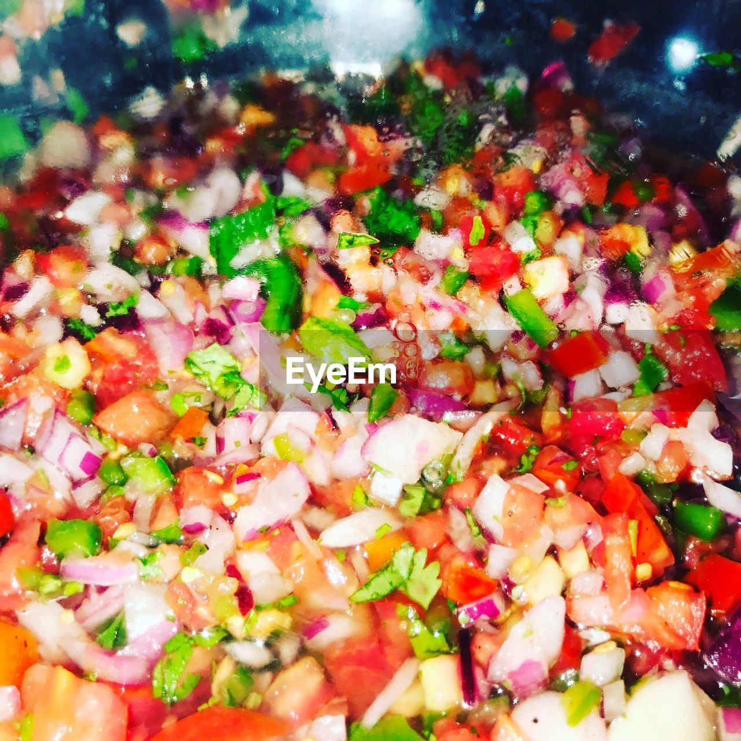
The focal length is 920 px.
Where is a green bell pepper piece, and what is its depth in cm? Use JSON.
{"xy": [278, 292], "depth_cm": 19.8}
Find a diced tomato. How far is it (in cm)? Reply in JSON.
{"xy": [644, 520], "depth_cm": 16.1}
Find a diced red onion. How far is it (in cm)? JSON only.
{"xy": [467, 668], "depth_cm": 15.4}
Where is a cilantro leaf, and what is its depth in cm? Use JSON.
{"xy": [404, 578], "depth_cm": 16.1}
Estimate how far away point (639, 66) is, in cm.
21.8
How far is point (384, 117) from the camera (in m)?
0.23
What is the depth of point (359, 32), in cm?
23.1
